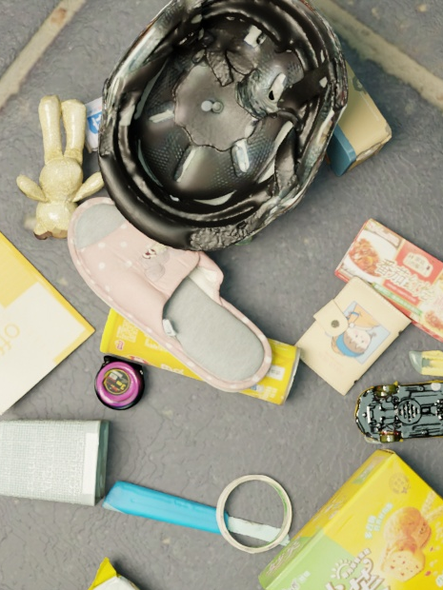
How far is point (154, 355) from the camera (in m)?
0.93
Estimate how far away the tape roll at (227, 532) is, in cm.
98.2
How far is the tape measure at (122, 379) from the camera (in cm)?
98.0
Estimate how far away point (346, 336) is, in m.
0.98
